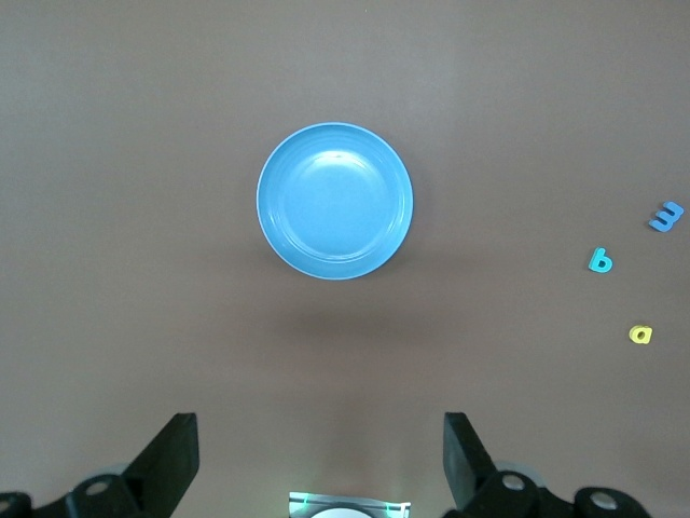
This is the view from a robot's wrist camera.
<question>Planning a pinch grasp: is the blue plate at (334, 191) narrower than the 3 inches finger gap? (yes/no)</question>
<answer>No.</answer>
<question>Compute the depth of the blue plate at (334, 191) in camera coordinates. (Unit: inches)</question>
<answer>About 21.2 inches from the camera.</answer>
